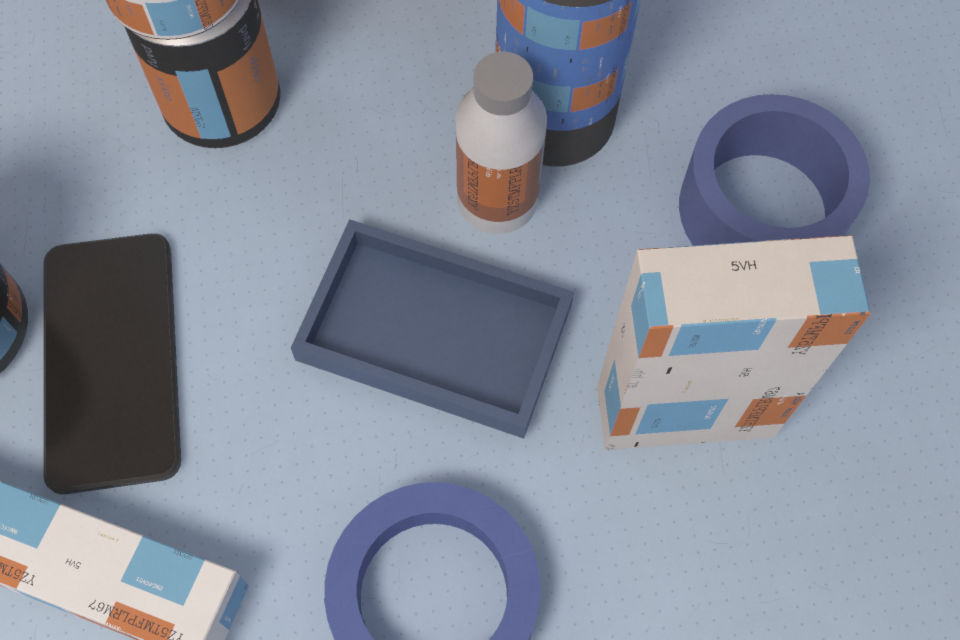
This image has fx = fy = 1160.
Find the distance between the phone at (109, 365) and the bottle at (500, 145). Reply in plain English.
A string stretched from the phone at (109, 365) to the bottle at (500, 145) would measure 24.9 centimetres.
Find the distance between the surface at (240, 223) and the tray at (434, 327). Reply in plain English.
A string stretched from the surface at (240, 223) to the tray at (434, 327) would measure 13.5 centimetres.
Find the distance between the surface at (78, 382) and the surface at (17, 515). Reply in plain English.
A string stretched from the surface at (78, 382) to the surface at (17, 515) would measure 8.8 centimetres.
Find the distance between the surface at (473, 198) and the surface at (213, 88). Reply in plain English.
A string stretched from the surface at (473, 198) to the surface at (213, 88) would measure 15.8 centimetres.
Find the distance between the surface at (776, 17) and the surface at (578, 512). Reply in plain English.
A string stretched from the surface at (776, 17) to the surface at (578, 512) would measure 35.6 centimetres.
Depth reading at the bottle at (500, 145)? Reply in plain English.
The z-distance from the camera to the bottle at (500, 145) is 60.4 centimetres.
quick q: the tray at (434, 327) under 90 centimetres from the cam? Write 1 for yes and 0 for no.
1
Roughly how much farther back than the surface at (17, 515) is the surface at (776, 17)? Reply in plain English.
Relative to the camera, the surface at (776, 17) is deeper than the surface at (17, 515) by 17.5 centimetres.
